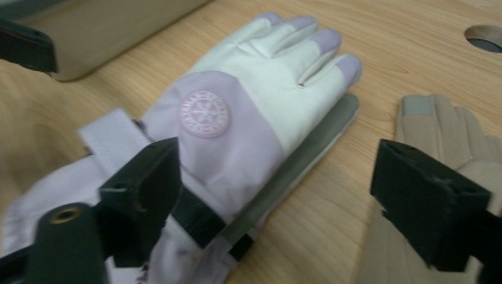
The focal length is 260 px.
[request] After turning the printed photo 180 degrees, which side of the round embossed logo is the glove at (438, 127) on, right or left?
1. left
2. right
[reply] 1
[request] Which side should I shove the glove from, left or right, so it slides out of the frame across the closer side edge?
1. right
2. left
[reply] 2
